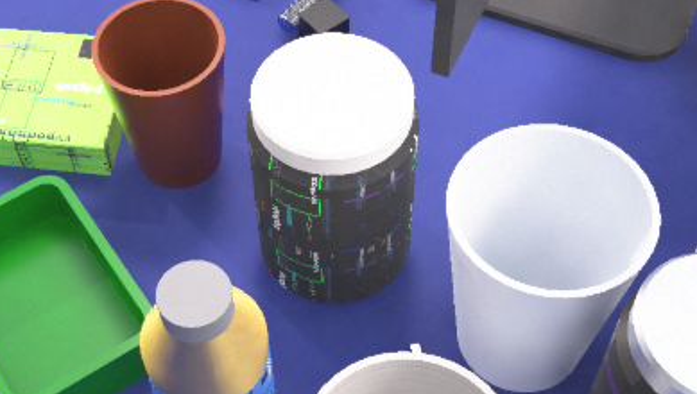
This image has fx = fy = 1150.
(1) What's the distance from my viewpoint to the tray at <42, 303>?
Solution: 577 millimetres.
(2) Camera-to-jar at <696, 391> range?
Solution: 412 millimetres.
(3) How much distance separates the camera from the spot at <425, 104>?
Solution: 653 millimetres.
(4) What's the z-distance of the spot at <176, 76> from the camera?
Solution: 615 millimetres.
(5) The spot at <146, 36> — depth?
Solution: 590 millimetres.
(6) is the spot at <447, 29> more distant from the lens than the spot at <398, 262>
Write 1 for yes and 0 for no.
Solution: 0
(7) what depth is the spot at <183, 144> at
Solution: 582 millimetres.
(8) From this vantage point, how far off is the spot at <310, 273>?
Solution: 553 millimetres.
